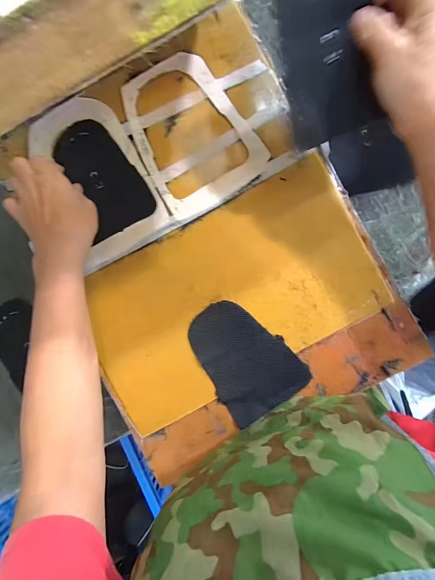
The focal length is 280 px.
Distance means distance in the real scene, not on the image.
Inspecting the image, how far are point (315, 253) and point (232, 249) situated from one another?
0.323ft

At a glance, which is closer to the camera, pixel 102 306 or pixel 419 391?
pixel 102 306

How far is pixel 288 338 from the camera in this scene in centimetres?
33.7

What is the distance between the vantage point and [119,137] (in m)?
0.344

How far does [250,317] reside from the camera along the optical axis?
0.341 metres

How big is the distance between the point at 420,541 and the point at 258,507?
8.6 cm

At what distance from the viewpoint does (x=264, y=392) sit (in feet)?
1.107

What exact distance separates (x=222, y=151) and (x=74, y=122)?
0.185 meters

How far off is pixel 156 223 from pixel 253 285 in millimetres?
138

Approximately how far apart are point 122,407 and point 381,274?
1.144 feet

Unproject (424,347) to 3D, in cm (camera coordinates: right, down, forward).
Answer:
(23.8, 6.6, 32.5)

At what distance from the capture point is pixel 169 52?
34.1cm

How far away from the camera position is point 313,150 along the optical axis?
12.96 inches

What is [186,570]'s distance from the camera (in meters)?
0.165

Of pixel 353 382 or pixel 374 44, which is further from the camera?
pixel 353 382

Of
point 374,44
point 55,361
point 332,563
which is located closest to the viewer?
point 332,563

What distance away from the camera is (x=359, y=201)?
374mm

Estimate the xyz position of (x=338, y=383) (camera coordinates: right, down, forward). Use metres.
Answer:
(0.143, 0.110, 0.335)

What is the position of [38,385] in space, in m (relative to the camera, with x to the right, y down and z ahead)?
(-0.166, 0.088, 0.263)

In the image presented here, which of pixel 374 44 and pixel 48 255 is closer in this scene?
pixel 374 44

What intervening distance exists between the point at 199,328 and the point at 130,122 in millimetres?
263

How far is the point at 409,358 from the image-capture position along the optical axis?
326 millimetres

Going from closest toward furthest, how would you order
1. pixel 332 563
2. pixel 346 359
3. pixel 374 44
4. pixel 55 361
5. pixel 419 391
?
1. pixel 332 563
2. pixel 374 44
3. pixel 55 361
4. pixel 346 359
5. pixel 419 391
